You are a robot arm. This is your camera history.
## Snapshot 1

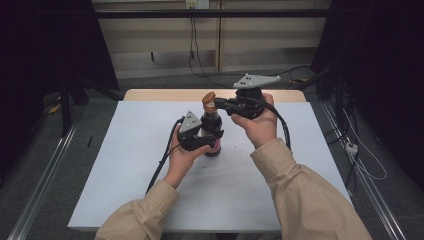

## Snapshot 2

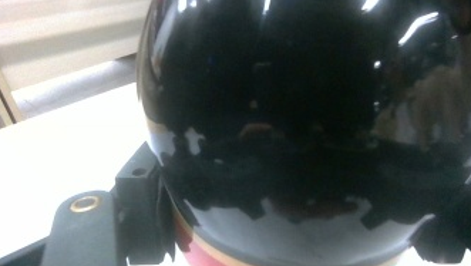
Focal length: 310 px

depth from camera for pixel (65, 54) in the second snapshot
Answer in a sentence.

Pixel (65, 54) in the second snapshot sits 135.5 centimeters from the camera.

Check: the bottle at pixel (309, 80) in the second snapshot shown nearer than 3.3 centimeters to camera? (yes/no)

No

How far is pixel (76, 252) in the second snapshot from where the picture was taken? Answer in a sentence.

Relative to the camera, pixel (76, 252) in the second snapshot sits at a depth of 5.7 centimeters.

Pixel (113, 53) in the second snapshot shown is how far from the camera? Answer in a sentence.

Pixel (113, 53) in the second snapshot shown lies at roughly 151.7 centimeters from the camera.

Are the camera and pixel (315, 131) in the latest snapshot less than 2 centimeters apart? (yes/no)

No

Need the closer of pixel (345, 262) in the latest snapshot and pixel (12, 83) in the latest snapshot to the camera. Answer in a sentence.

Comparing how far pixel (345, 262) in the latest snapshot and pixel (12, 83) in the latest snapshot are from the camera, the nearer is pixel (345, 262) in the latest snapshot.

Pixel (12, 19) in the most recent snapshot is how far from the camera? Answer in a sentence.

The distance between the camera and pixel (12, 19) in the most recent snapshot comes out to 115.9 centimeters.

